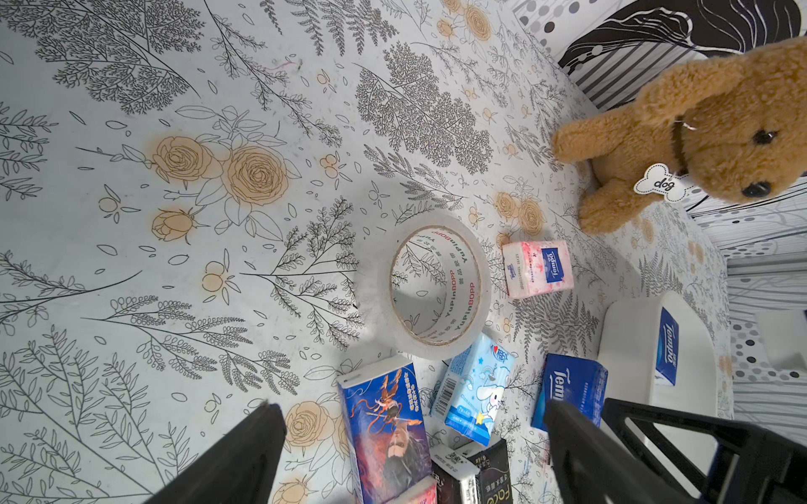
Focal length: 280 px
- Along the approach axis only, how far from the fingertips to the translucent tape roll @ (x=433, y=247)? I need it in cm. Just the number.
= 16.4
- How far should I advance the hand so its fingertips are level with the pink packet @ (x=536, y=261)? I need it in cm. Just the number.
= 18.3
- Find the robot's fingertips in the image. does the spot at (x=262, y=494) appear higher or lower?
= Lower
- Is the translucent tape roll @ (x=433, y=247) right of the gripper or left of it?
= right
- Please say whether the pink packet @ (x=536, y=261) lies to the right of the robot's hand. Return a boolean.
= True
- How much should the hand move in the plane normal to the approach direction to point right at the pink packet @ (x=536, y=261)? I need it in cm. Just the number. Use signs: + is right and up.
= (12.6, -4.4)
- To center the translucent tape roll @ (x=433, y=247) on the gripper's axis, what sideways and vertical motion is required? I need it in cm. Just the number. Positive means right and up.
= (2.2, -2.1)
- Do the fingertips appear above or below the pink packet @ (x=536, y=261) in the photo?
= Below
